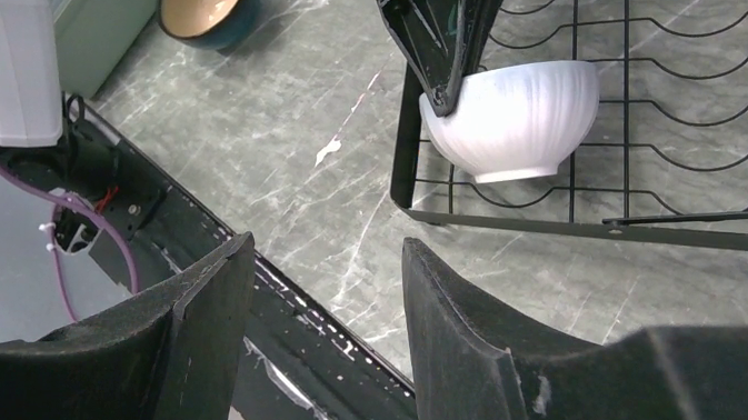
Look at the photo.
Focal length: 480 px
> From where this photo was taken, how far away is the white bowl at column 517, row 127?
It's about 28.4 cm away.
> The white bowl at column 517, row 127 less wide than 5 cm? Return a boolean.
false
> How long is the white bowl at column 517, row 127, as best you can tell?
around 10.2 cm
